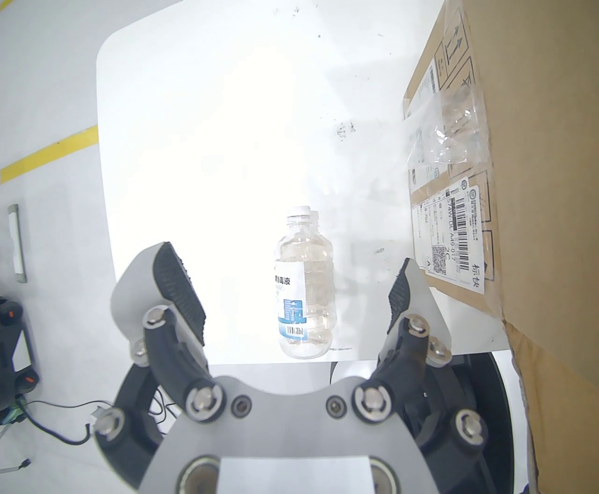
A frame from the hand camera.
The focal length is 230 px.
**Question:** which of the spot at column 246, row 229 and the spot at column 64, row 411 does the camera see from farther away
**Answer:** Looks like the spot at column 64, row 411.

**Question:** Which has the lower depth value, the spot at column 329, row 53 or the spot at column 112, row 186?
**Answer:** Looks like the spot at column 329, row 53.

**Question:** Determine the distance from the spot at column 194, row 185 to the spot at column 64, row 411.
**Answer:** Approximately 187.2 centimeters.

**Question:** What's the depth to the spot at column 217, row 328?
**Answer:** That's 34.7 centimeters.

